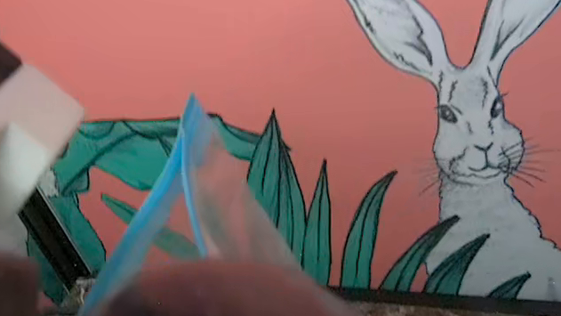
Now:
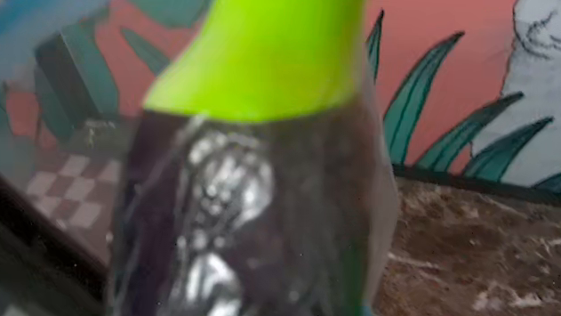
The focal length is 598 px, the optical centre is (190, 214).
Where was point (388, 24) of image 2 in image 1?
[332, 170]
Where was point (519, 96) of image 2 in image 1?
[456, 219]
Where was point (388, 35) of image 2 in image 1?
[333, 179]
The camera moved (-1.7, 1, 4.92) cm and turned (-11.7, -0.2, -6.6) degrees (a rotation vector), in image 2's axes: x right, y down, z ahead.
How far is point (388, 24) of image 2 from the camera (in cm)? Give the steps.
Same point in image 1: (332, 170)
Lens distortion: small, but non-square pixels can throw off triangulation
Estimated depth ≈ 48.0 cm
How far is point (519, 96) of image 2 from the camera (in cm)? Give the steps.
Same point in image 1: (456, 219)
Lens distortion: small, but non-square pixels can throw off triangulation
Estimated depth ≈ 46.2 cm
